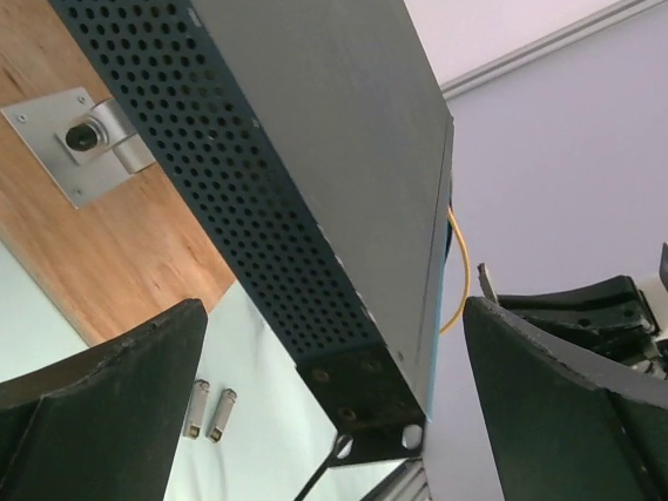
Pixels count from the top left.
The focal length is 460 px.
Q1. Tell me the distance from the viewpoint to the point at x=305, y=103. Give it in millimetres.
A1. 174 mm

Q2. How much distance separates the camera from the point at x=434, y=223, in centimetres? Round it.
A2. 31 cm

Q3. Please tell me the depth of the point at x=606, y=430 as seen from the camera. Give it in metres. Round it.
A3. 0.07 m

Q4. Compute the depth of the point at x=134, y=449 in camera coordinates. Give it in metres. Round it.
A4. 0.10 m

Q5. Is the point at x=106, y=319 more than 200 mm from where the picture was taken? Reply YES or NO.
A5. YES

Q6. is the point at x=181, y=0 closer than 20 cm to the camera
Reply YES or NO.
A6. YES

